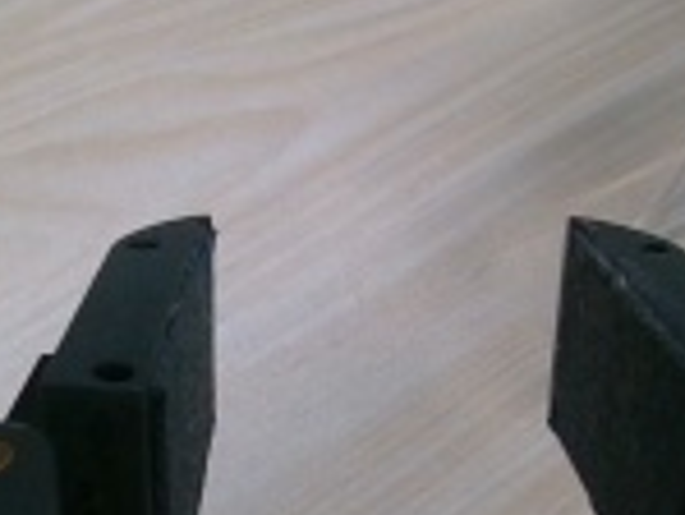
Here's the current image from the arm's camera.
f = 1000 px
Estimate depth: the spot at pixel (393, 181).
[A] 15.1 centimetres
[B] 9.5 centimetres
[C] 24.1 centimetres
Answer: C
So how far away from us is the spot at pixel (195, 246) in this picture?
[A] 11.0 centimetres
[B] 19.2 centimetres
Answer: A
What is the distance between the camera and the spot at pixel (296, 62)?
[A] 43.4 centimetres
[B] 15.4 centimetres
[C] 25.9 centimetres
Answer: C
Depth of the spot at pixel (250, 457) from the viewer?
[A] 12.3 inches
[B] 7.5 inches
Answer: B
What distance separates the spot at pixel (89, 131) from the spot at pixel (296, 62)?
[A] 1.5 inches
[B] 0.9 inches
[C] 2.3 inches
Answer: C
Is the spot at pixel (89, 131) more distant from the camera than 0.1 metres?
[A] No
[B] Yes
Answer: B
